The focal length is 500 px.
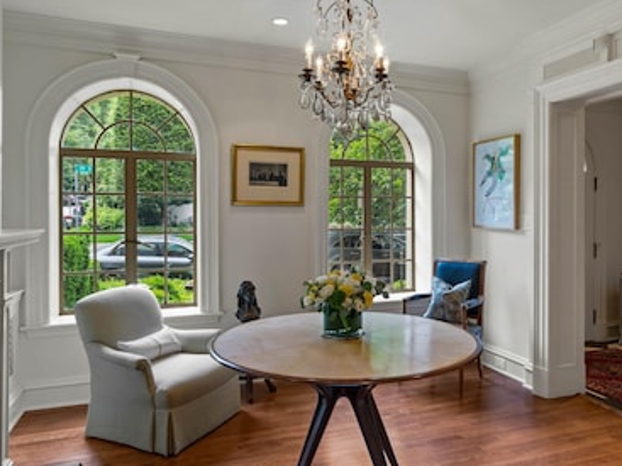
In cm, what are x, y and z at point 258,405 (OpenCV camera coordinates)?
(-36, 125, 374)

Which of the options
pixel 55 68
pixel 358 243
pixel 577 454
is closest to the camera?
pixel 577 454

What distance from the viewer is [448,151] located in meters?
4.70

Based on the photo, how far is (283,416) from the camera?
3.53 m

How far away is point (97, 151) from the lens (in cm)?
412

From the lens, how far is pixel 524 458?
278cm

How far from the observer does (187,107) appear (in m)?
4.10

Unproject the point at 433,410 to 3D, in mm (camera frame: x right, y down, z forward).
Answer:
(868, 1248, 3507)

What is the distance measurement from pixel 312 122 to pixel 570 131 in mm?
2096

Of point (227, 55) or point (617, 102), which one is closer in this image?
point (227, 55)

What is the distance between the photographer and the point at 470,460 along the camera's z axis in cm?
279

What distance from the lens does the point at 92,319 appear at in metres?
3.22

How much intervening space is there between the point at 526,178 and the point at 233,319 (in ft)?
8.68

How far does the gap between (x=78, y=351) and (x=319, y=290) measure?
2.31 meters

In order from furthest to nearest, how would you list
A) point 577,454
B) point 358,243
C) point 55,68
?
1. point 358,243
2. point 55,68
3. point 577,454

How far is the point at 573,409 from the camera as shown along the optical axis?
11.3ft

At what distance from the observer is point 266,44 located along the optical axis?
13.5 ft

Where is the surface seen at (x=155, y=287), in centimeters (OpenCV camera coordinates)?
(-126, 44, 429)

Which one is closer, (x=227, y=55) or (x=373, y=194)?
(x=227, y=55)

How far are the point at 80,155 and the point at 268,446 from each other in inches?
104

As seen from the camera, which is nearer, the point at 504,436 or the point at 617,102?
the point at 504,436

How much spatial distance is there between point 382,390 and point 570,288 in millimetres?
1660

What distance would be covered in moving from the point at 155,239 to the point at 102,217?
43 cm
